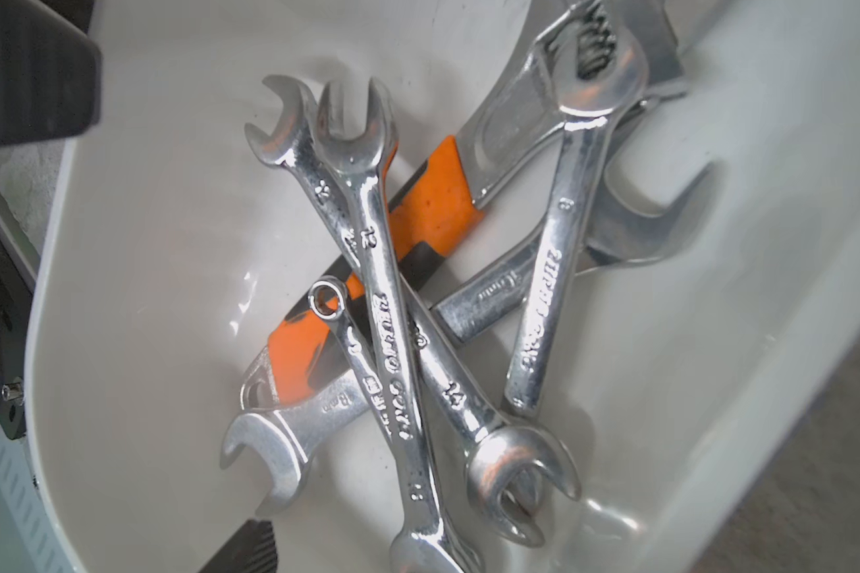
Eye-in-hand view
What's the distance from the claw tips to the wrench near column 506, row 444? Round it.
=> 1 inch in a straight line.
